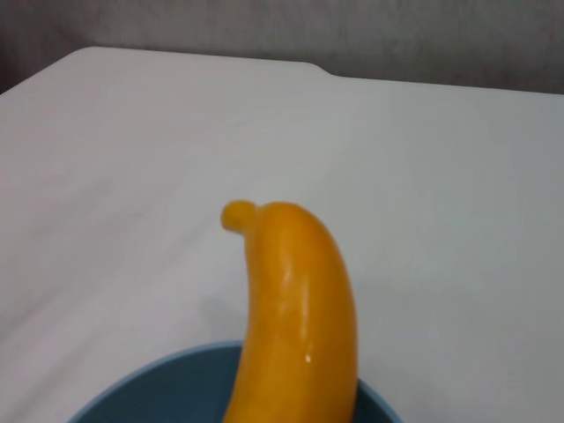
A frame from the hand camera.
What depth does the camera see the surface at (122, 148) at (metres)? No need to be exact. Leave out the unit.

0.52

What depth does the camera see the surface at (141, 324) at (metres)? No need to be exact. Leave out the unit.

0.32

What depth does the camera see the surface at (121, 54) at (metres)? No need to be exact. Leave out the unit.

0.74

